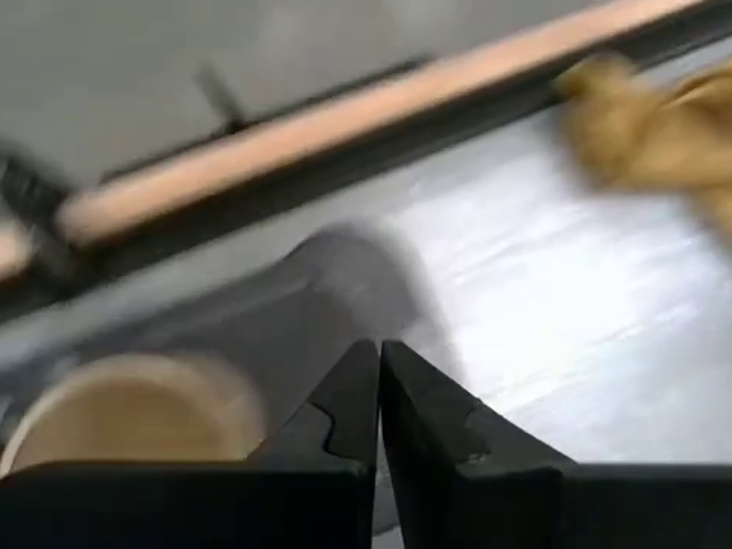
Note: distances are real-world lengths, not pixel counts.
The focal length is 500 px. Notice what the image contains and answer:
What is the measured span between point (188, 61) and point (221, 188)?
0.85 metres

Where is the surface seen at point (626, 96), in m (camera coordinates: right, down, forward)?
(0.127, -0.087, 0.249)

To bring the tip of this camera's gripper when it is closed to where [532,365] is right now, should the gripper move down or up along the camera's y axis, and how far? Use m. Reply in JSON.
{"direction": "down", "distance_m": 0.026}

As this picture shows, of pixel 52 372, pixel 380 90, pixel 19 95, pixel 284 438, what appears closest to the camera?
pixel 284 438

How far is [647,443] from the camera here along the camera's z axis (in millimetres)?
256

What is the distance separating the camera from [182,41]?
0.96 meters

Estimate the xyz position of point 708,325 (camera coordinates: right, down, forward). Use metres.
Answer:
(0.180, 0.027, 0.269)

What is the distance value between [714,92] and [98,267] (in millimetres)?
306

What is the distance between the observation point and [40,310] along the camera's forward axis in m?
0.22

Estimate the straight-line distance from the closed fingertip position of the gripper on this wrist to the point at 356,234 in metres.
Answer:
0.15

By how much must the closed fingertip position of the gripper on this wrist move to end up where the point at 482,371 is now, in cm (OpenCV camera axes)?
(5.5, 2.8, 14.0)

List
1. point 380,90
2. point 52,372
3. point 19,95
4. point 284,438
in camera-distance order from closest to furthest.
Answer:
point 284,438 → point 52,372 → point 380,90 → point 19,95

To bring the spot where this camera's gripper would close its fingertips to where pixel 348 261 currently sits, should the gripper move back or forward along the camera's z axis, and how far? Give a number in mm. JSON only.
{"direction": "forward", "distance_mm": 137}

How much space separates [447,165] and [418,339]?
0.301 feet

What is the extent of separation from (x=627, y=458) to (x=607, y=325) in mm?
67

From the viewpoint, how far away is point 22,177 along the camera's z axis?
0.20 metres

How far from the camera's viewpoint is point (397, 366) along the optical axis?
0.09 m

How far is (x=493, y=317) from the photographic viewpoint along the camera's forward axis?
0.25m

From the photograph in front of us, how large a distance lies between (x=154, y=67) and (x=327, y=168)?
86.1cm

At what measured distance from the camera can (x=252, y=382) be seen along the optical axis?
0.751 feet

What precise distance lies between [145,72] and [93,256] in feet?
2.80

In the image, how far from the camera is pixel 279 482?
1.32 inches

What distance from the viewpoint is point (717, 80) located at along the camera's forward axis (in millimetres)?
246

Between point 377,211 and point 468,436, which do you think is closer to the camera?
point 468,436

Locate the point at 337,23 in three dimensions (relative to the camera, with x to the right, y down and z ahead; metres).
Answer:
(-0.057, -0.502, 0.987)

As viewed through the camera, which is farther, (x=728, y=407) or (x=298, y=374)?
(x=728, y=407)

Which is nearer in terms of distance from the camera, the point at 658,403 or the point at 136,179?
the point at 136,179
